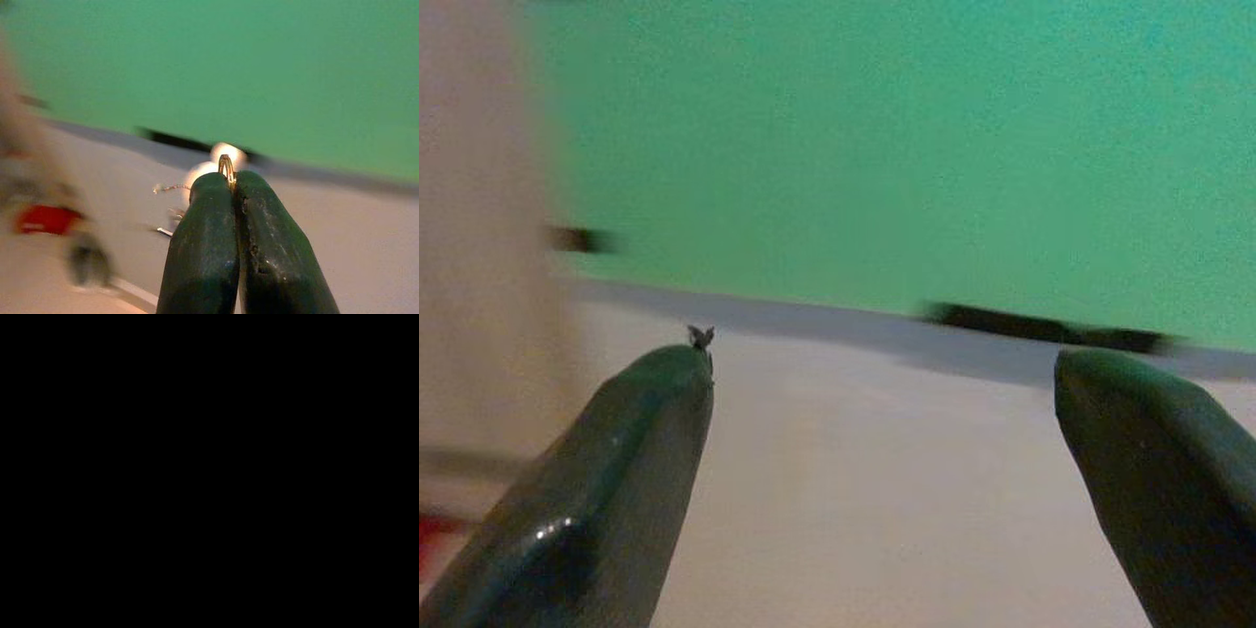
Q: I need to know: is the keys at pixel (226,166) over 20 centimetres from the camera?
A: Nope.
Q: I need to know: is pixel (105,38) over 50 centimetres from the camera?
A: Nope.
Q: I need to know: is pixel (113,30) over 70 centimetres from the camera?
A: Nope.
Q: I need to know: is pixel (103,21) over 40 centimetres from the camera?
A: Nope.
